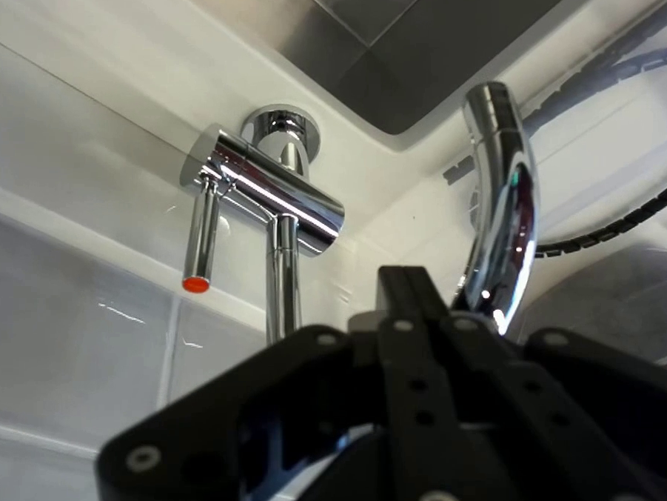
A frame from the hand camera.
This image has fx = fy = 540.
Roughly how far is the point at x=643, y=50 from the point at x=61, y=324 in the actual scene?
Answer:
roughly 0.35 meters
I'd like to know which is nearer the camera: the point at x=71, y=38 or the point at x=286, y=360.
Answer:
the point at x=286, y=360
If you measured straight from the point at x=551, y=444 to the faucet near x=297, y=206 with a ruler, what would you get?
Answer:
roughly 0.24 meters
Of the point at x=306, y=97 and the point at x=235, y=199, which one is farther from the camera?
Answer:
the point at x=306, y=97
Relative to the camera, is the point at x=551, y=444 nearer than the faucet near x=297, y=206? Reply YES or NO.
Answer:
YES
